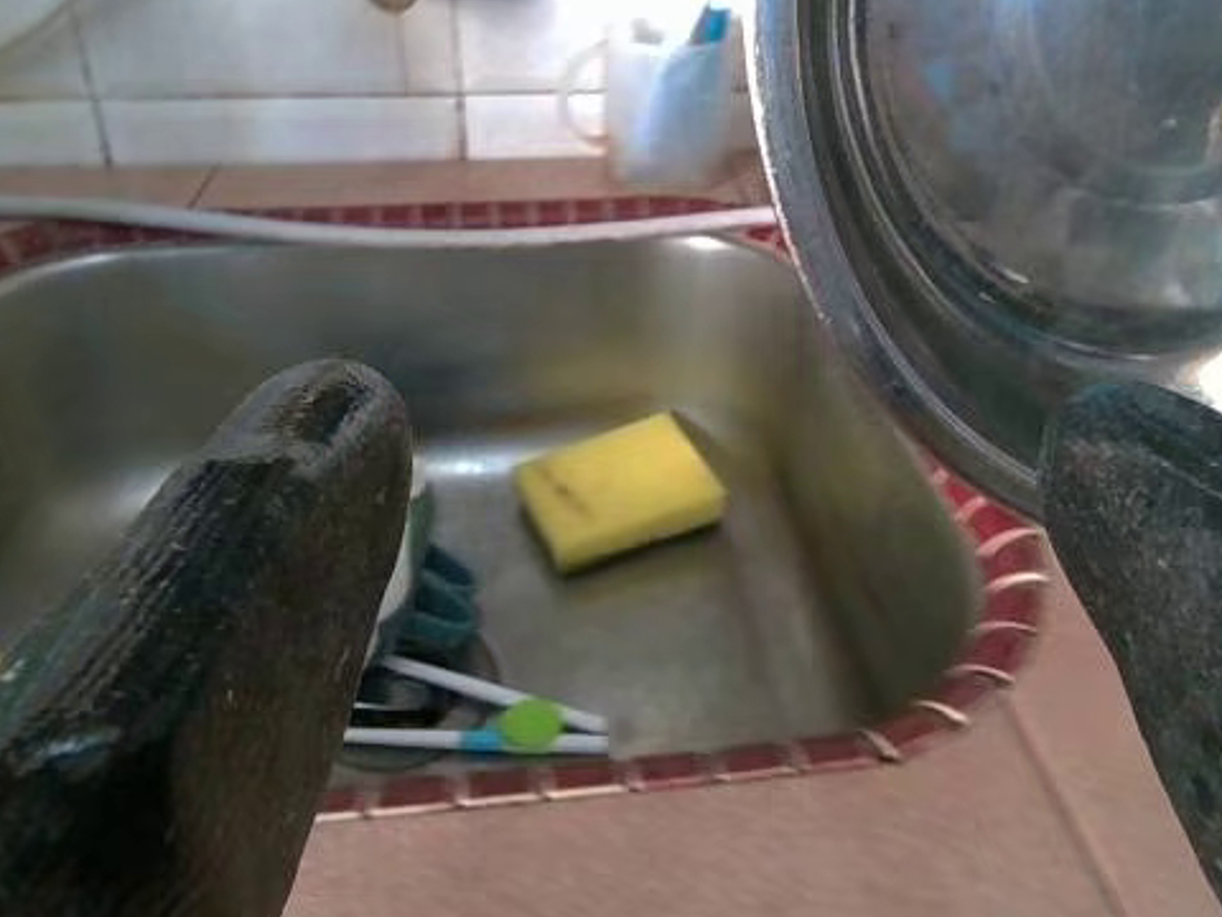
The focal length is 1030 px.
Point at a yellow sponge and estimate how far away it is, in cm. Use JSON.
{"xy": [635, 485], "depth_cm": 53.9}
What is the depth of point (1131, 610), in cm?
8.4
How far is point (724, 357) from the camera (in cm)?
54.9
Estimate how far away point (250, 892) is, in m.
0.067
